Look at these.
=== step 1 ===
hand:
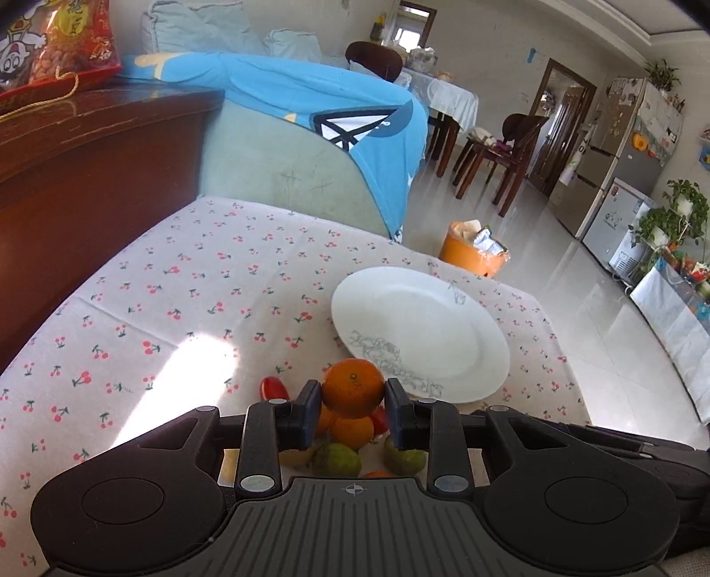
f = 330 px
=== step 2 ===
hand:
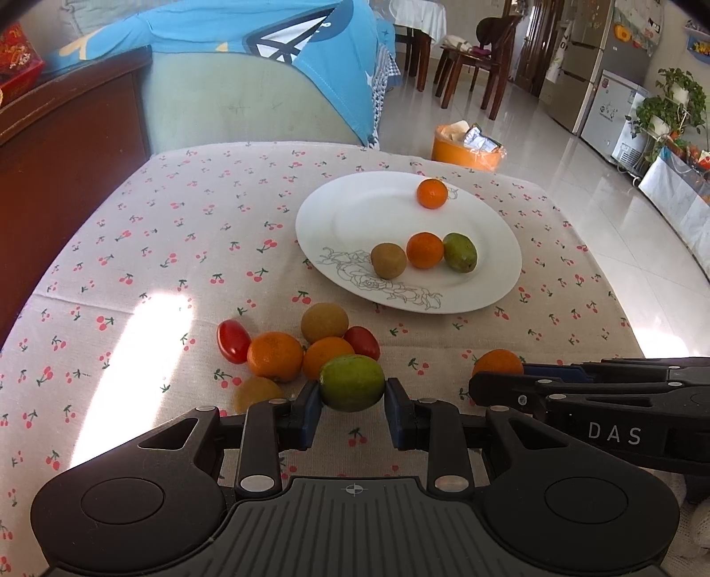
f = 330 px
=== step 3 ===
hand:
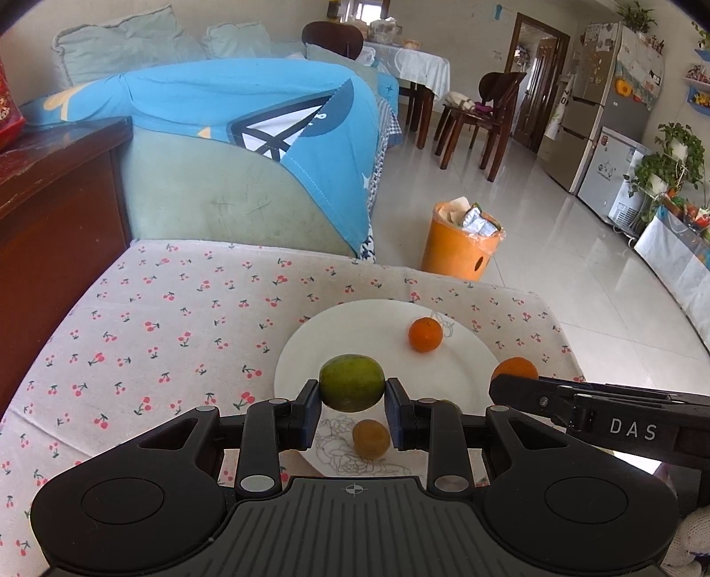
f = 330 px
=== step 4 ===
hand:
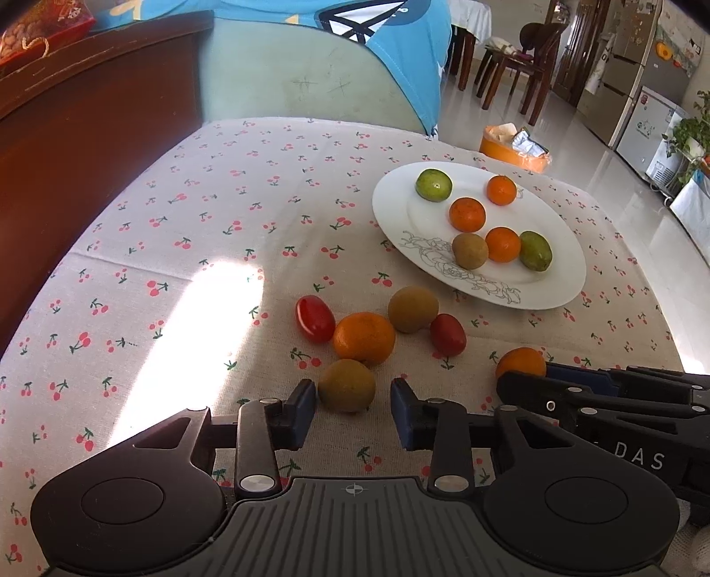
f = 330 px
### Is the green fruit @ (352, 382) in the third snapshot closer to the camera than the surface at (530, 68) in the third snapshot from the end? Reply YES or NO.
YES

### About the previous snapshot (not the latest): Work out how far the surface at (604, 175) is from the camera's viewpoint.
roughly 1973 mm

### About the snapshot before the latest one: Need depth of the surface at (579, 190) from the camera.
roughly 2367 mm

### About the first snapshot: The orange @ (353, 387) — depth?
roughly 139 mm

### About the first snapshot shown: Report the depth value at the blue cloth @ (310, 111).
roughly 389 mm

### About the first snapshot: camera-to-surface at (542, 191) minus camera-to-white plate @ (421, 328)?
roughly 3666 mm

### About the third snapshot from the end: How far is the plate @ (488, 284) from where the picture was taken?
roughly 251 mm

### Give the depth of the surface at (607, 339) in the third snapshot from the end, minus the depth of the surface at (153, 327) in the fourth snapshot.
60 mm

